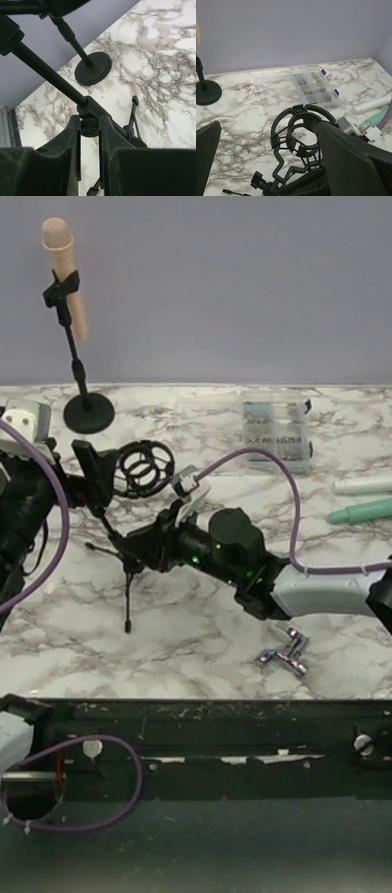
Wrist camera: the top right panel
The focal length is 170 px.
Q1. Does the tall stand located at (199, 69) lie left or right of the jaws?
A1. left

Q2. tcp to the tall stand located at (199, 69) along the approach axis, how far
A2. roughly 12.8 inches

